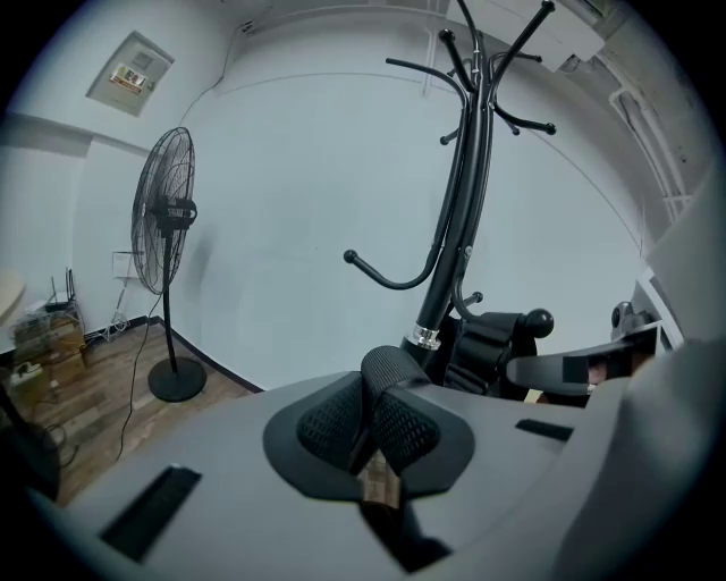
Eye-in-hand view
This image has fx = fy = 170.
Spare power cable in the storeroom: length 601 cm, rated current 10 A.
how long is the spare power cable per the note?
601 cm
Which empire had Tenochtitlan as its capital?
The Aztec Empire
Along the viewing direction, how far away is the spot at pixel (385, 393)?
3.3 inches
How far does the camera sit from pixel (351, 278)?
31.7 inches
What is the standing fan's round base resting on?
The wood-look floor
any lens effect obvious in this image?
Strong fisheye distortion with dark corners
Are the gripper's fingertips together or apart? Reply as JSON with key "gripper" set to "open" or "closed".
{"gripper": "closed"}
